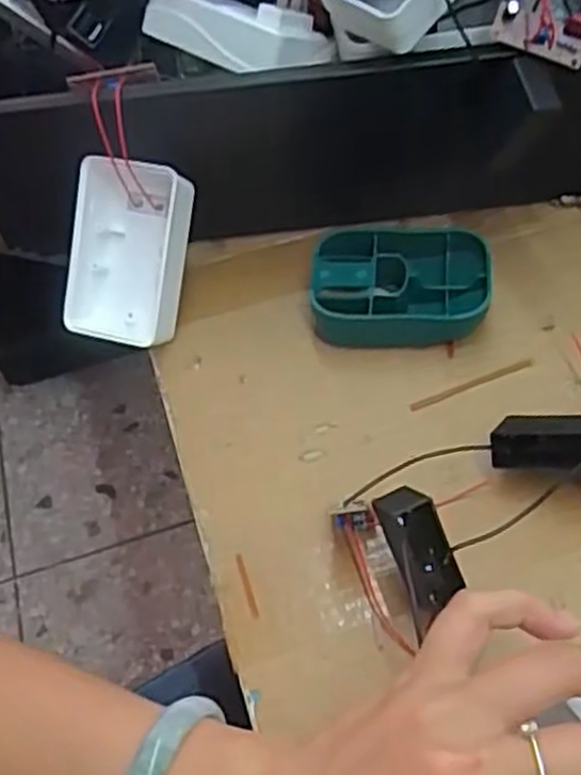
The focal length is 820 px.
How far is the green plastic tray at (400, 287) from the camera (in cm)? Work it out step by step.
Endpoints: (308, 287), (492, 287)
True span ~ 9.8 cm
Span in pixels = 492 - 308 = 184 px
Depth = focal length * true span / span in pixels = 820 * 9.8 / 184 = 43.7 cm
